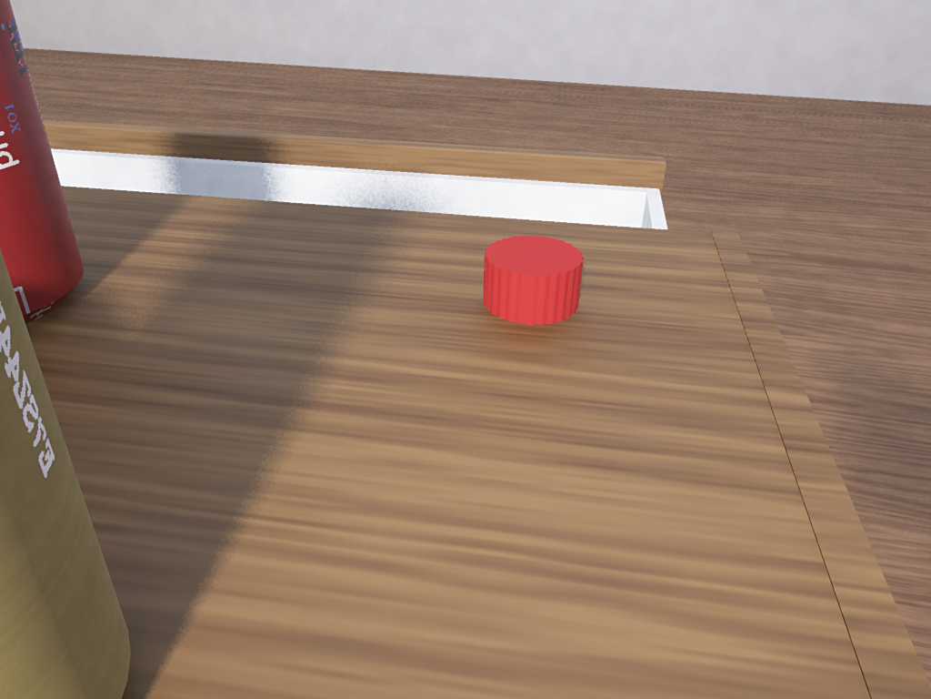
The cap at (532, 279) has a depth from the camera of 9.2 inches.
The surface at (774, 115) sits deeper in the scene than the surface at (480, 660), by 85.2 inches.
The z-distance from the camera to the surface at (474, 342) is 9.1 inches.
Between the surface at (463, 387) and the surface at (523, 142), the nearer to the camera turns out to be the surface at (463, 387).
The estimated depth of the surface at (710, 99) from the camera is 97.3 inches.
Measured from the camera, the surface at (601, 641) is 5.5 inches away.
